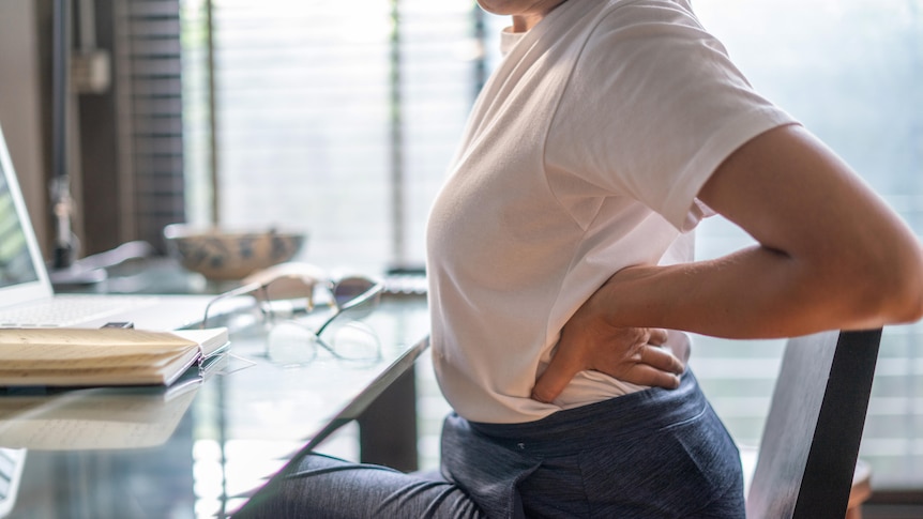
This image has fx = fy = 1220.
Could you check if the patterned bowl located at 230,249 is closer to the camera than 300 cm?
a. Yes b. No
a
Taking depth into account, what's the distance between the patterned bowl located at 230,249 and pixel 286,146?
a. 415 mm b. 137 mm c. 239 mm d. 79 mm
a
